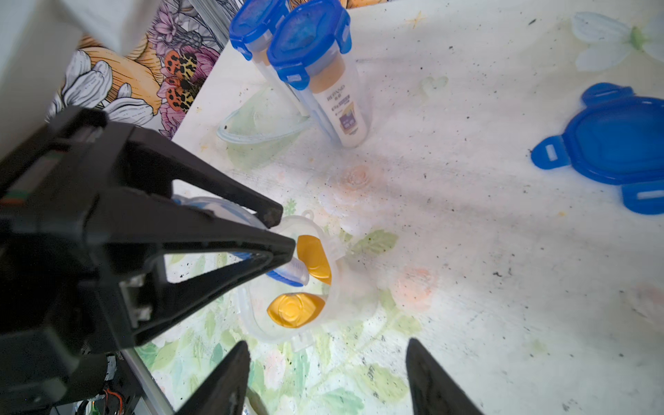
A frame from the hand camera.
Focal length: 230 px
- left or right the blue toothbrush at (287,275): left
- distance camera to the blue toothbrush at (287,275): 0.15 metres
